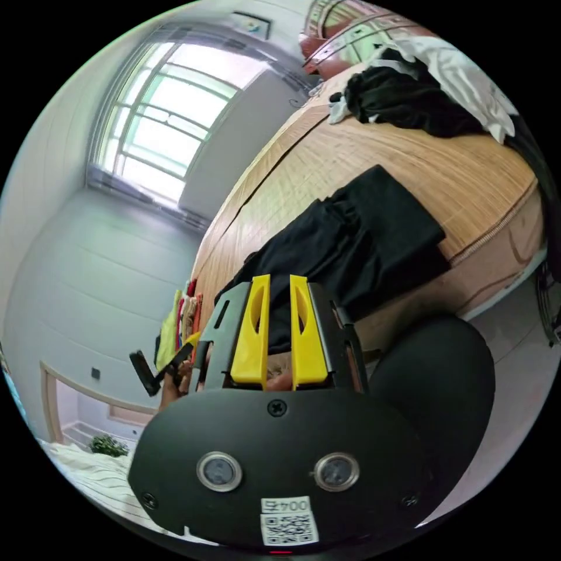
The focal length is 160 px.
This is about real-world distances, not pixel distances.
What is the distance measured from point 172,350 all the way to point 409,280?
1028 millimetres

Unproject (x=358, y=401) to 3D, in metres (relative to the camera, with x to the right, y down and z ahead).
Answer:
(0.027, 0.040, 0.044)

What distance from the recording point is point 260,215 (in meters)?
0.659

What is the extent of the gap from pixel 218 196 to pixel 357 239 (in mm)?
2917

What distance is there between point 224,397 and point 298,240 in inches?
12.75

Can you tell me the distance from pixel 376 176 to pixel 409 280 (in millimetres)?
177

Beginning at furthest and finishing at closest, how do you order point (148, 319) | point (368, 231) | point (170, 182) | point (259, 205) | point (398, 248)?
point (170, 182) → point (148, 319) → point (259, 205) → point (368, 231) → point (398, 248)

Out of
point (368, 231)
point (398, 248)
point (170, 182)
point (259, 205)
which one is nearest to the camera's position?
point (398, 248)

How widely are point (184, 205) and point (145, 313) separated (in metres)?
2.057

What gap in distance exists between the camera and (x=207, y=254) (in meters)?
1.422

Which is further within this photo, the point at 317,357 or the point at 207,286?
the point at 207,286

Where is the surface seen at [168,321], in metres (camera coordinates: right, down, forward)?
(-0.826, 0.267, 1.001)

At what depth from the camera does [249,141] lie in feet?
5.508

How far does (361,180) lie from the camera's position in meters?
0.227

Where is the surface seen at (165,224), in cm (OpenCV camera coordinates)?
(-229.9, -118.7, 263.2)

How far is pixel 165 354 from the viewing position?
797mm

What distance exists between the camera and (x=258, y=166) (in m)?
1.162

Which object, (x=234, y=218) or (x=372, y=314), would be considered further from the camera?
(x=234, y=218)

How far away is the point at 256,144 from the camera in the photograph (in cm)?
171.6

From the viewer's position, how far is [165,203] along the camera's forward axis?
2.478 meters

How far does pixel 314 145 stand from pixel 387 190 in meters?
0.534

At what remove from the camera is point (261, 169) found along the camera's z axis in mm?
1014

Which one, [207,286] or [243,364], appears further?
[207,286]
